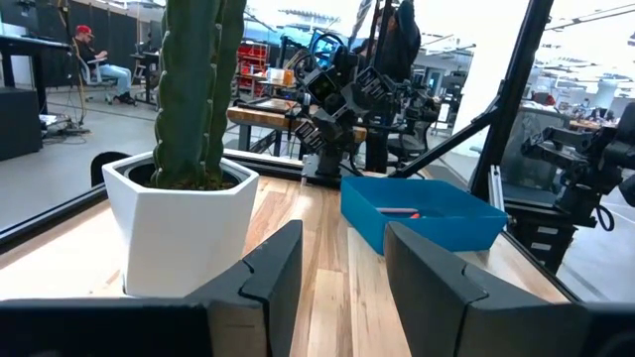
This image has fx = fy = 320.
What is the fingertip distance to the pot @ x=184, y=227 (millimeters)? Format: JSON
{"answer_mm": 213}
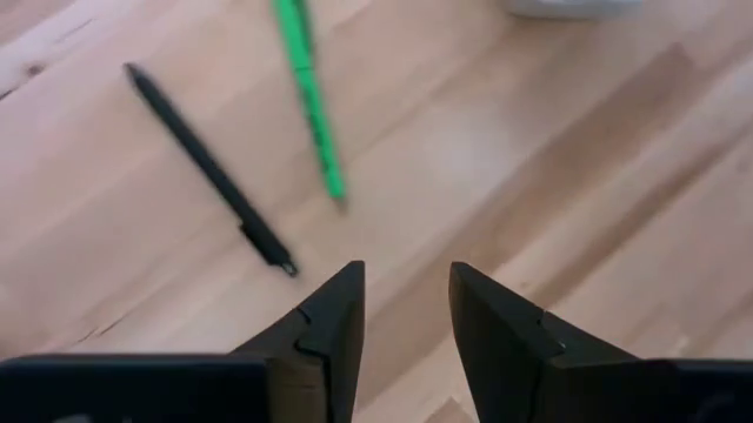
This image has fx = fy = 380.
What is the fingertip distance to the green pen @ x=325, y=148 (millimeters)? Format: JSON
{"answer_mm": 127}
